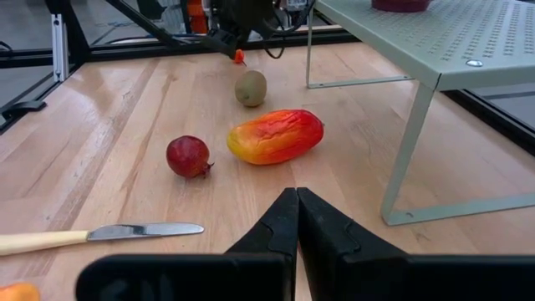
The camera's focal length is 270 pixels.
Operator: Let's figure out how wide the red fruit at (188, 153) is.
Robot: about 4.7 centimeters
Operator: Distance of the knife from the lens?
Robot: about 24.8 centimeters
